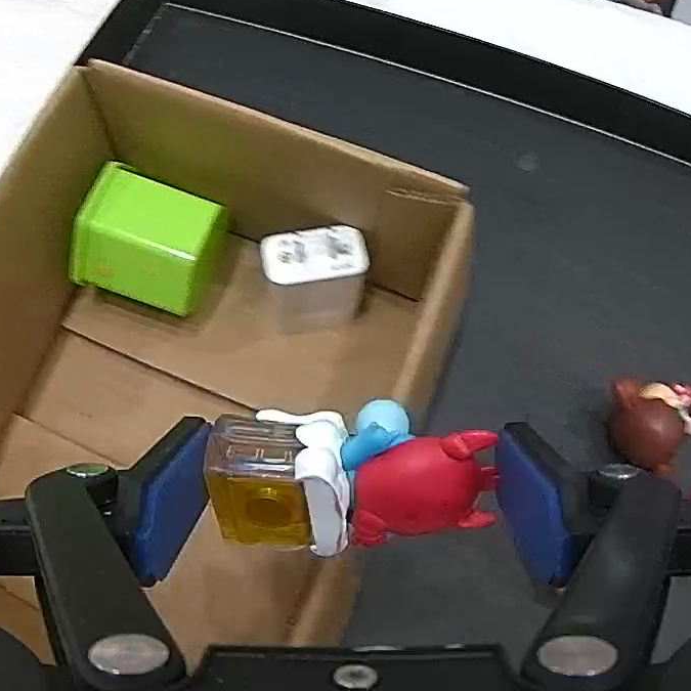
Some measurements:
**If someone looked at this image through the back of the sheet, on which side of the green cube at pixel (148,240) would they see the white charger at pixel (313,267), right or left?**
left

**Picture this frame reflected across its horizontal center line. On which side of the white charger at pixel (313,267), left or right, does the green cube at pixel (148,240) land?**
left

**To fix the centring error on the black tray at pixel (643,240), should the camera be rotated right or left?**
right

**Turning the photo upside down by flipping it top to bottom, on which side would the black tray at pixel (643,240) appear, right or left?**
right

